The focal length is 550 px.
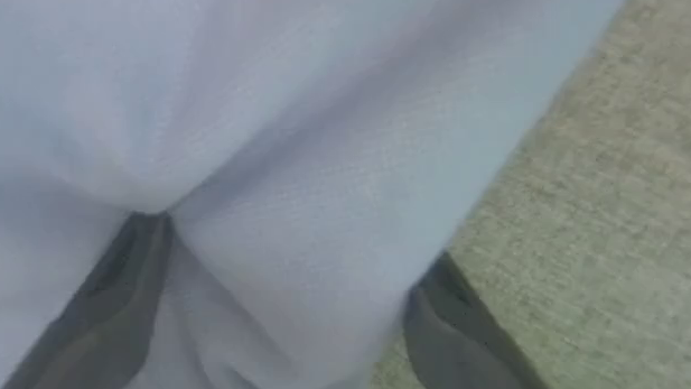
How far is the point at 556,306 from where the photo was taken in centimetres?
9.9

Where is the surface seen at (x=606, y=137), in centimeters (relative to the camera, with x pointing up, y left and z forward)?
(0.9, -4.1, 9.4)

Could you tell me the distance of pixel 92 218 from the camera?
0.322ft

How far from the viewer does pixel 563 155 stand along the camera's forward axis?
0.312ft

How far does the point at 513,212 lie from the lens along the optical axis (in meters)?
0.097

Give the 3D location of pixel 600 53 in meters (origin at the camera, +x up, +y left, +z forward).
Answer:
(0.022, -0.039, 0.092)

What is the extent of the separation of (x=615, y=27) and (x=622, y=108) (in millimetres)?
13

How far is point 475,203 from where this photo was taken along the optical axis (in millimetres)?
97

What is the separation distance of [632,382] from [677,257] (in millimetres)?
22

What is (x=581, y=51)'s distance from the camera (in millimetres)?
92

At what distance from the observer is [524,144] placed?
95 millimetres

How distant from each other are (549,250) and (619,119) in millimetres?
24

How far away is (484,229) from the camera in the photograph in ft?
0.321

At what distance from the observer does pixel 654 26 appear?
91mm

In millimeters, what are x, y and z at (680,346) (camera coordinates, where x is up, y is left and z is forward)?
(-25, -53, 99)
